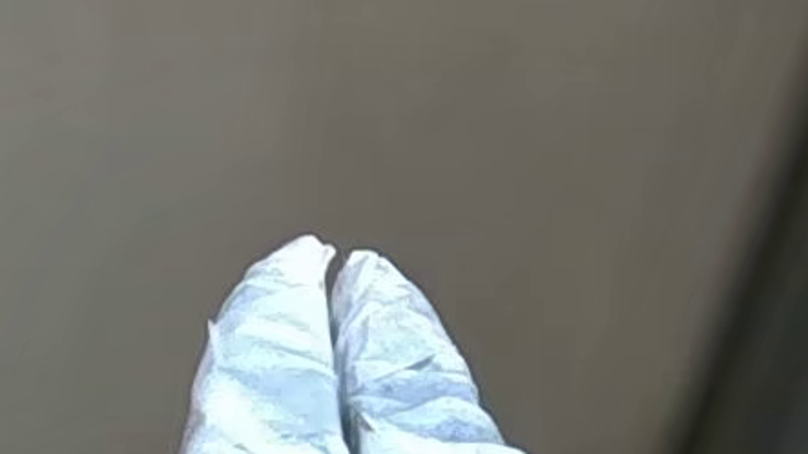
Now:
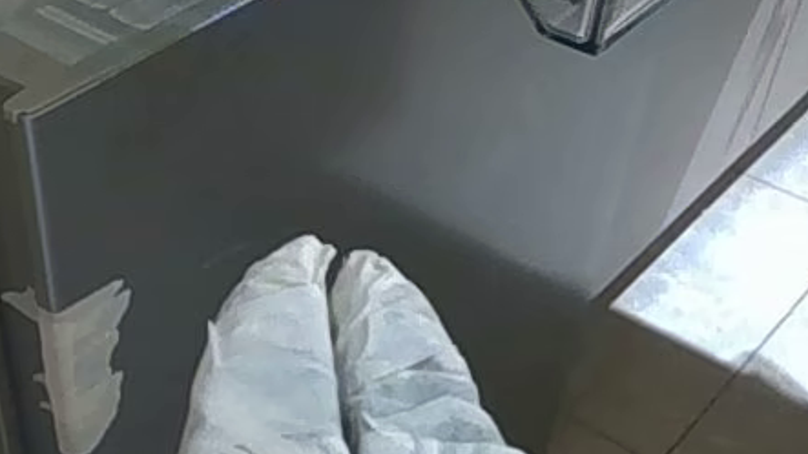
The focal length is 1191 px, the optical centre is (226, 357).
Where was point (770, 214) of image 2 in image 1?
out of view
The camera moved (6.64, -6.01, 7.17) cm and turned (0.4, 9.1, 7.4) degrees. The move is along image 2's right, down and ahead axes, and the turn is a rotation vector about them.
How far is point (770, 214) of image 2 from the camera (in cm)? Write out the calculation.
In image 1: out of view, so can't triangulate
Depth: about 173.7 cm
